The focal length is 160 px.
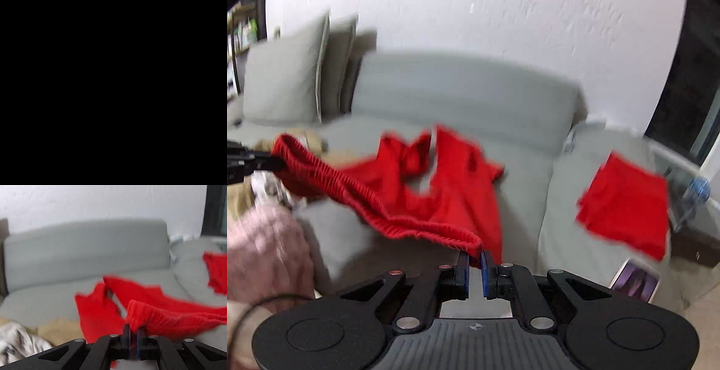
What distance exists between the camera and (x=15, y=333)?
1.076 ft

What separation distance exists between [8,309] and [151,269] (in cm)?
69.0

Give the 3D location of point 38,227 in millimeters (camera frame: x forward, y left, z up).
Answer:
(803, 413, 278)

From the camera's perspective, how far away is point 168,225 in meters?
0.925

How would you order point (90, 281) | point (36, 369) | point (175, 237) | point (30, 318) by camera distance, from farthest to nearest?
point (175, 237) > point (90, 281) > point (30, 318) > point (36, 369)

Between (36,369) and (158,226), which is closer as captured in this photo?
(36,369)

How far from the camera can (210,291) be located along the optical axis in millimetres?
548

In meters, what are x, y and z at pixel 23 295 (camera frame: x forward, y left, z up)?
(0.654, 0.404, -0.066)

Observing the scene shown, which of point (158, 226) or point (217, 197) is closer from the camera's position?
point (158, 226)

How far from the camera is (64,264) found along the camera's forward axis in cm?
75.6

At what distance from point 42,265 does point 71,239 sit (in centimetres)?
18.6

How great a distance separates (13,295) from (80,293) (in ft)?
1.090

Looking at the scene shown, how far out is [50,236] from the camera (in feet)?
2.413

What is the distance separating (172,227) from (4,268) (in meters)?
0.976

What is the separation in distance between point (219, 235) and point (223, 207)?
0.825 ft

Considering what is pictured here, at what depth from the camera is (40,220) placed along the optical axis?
0.790 m

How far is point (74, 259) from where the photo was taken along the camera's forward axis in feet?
2.493

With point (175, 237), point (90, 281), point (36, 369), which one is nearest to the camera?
point (36, 369)

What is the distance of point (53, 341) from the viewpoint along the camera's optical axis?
1.180 ft

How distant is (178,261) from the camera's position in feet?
2.512

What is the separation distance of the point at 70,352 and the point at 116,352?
3.2 cm

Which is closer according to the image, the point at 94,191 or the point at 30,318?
the point at 30,318

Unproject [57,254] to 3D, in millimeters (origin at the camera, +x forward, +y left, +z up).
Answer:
(746, 267, 111)
